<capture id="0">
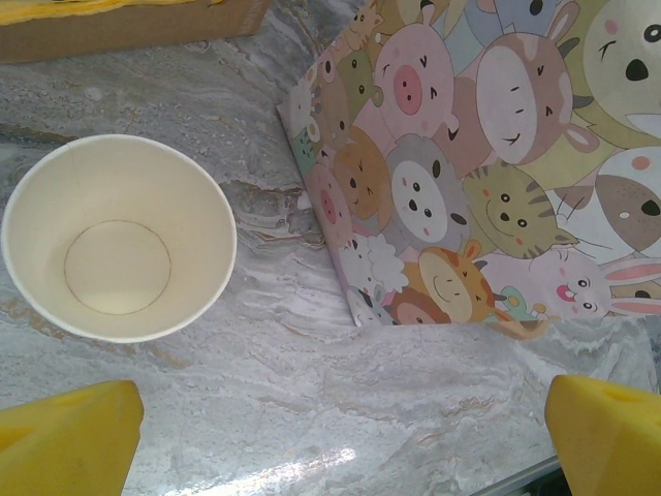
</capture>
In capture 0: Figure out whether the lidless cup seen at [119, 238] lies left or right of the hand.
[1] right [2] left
2
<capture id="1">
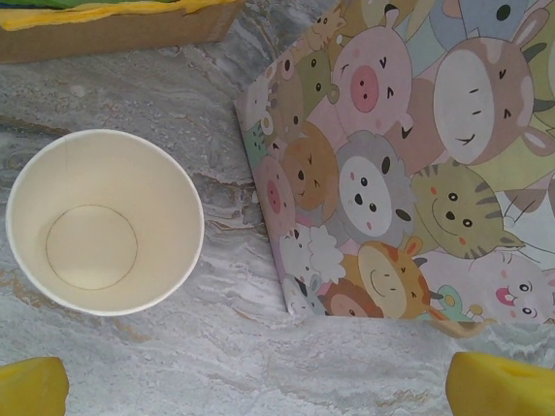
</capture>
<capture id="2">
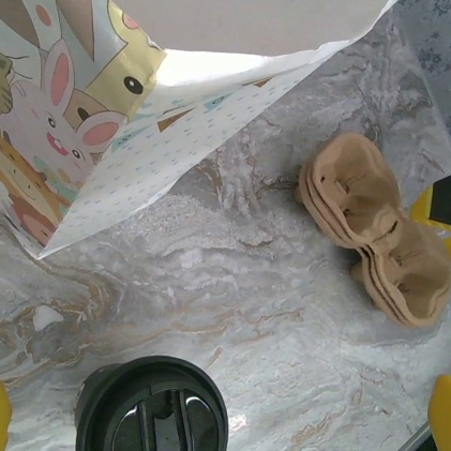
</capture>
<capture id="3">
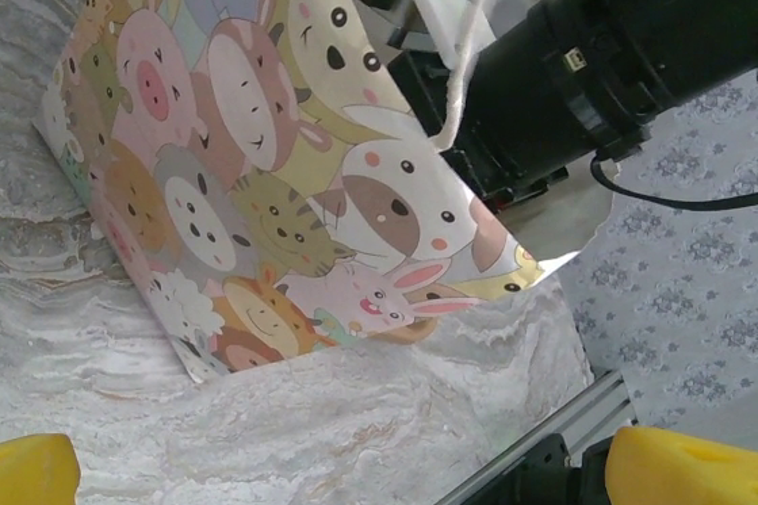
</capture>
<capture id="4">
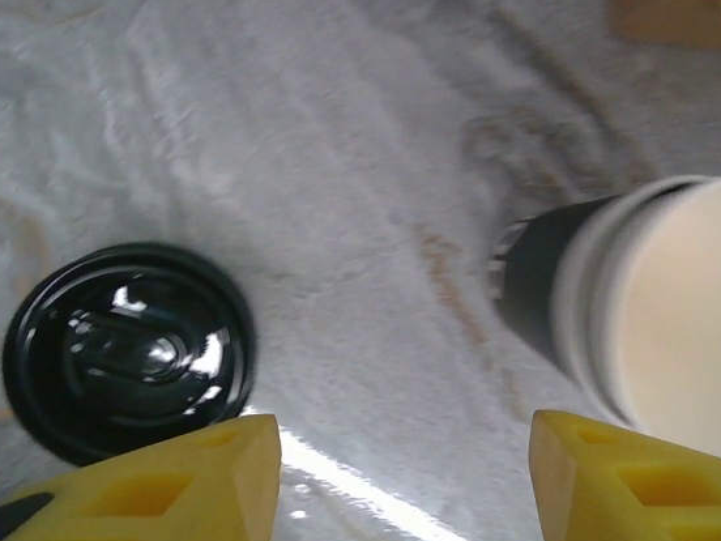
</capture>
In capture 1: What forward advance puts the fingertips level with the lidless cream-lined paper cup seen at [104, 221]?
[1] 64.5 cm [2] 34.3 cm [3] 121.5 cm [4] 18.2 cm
4
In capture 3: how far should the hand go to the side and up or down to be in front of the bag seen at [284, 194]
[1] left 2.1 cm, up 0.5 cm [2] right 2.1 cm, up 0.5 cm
1
